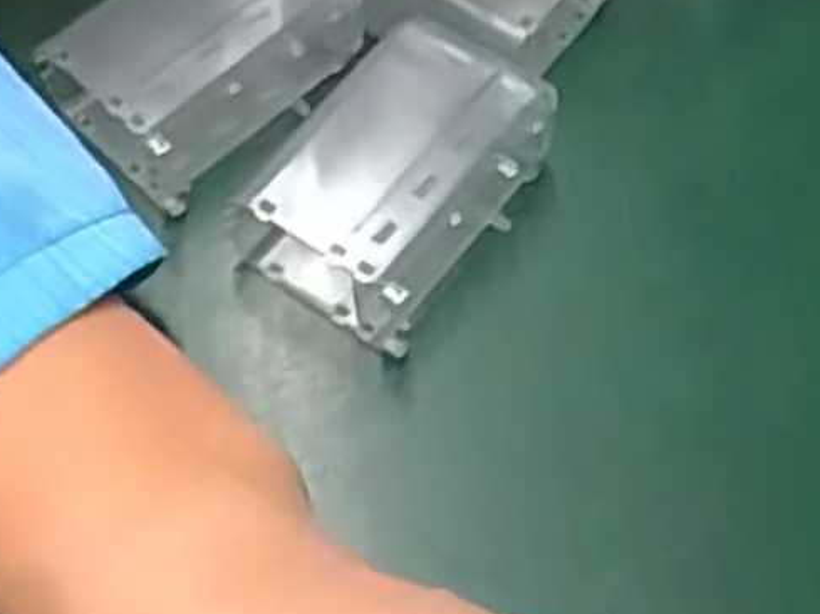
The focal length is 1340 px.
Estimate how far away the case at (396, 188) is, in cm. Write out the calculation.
Opposite edges: (499, 57), (304, 304)
Physical span ≈ 6.1 cm
Span in the image = √((499 − 304)² + (304 − 57)²) = 315 px
Distance from the camera = focal length × physical span / span in the image = 1340 × 6.1 / 315 = 25.9 cm
